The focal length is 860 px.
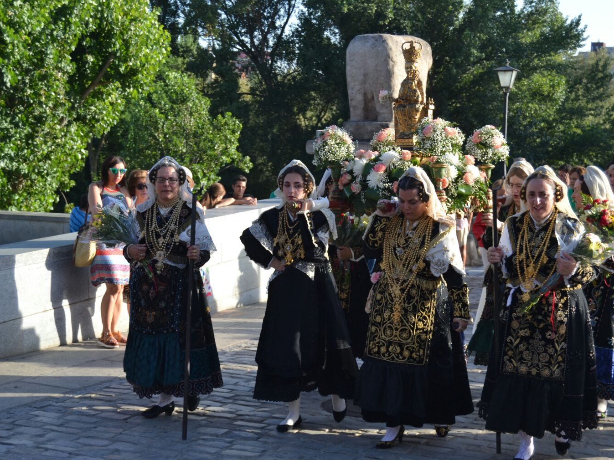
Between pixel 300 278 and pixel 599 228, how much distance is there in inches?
79.8

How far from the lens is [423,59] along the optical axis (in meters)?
19.4

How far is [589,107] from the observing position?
1279 inches

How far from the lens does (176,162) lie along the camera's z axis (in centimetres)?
634

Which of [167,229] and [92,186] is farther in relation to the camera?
[92,186]

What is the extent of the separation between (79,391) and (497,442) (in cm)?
342

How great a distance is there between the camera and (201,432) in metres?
5.96

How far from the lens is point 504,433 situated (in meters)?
5.84

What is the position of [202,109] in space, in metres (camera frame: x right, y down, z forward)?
(-3.38, -3.93, 27.85)

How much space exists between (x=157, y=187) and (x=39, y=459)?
80.4 inches

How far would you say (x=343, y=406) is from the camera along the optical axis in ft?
20.2

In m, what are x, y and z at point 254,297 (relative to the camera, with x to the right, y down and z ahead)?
(-0.70, 0.89, 11.34)

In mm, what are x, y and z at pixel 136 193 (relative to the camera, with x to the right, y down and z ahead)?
(-1647, -356, 8336)

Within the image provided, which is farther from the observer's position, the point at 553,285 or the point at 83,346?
the point at 83,346

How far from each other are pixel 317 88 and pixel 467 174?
2603cm

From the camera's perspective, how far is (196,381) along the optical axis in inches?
245

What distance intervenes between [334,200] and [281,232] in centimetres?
104

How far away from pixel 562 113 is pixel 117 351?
25659 mm

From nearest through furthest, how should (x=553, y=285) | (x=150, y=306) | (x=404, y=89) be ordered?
(x=553, y=285), (x=150, y=306), (x=404, y=89)

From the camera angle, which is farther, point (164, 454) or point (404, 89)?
point (404, 89)

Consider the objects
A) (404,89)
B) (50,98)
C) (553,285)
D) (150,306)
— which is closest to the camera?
(553,285)

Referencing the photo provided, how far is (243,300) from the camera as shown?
437 inches

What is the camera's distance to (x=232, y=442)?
5742mm
